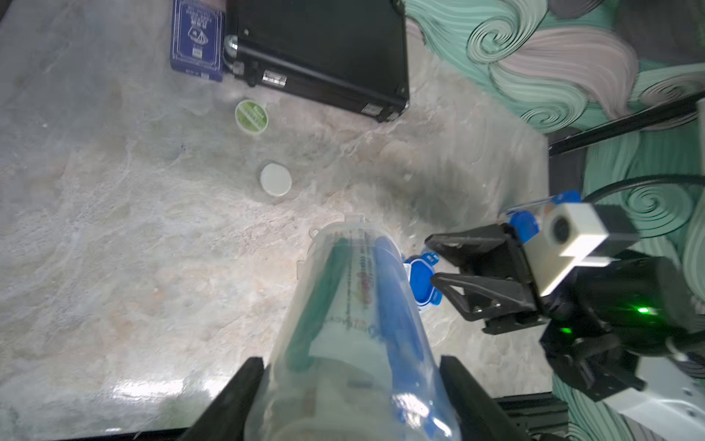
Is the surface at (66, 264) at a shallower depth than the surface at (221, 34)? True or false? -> true
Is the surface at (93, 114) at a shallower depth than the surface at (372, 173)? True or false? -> true
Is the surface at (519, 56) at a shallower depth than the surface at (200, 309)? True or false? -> false
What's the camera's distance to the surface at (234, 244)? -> about 34.3 cm
